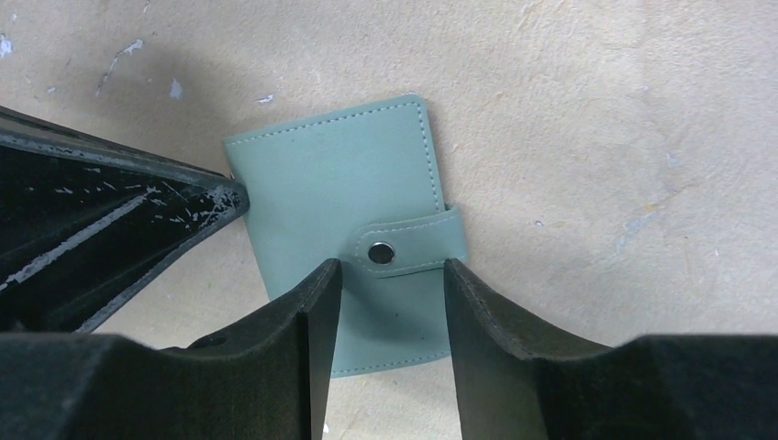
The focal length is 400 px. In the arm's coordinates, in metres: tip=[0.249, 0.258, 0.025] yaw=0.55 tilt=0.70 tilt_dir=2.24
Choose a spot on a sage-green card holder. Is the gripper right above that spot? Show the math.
Sage-green card holder: pixel (336, 170)
Going straight down, the gripper lands at: (392, 265)
Offset right in the picture ≈ -0.022 m
Offset up in the picture ≈ 0.036 m
Picture right, in the arm's axes = (cos(yaw), sin(yaw)) = (cos(0.55), sin(0.55)) = (0.853, 0.523)
Picture up, in the arm's axes = (-sin(yaw), cos(yaw)) = (-0.523, 0.853)
Move = offset right · picture right + offset up · picture up = -0.022 · (0.853, 0.523) + 0.036 · (-0.523, 0.853) = (-0.038, 0.019) m
New position = tip + move = (0.249, 0.258) + (-0.038, 0.019) = (0.211, 0.277) m
Distance to move = √((-0.038)² + 0.019²) = 0.042 m
Lined up (within 0.02 m)? 0.042 ≥ 0.02, so no
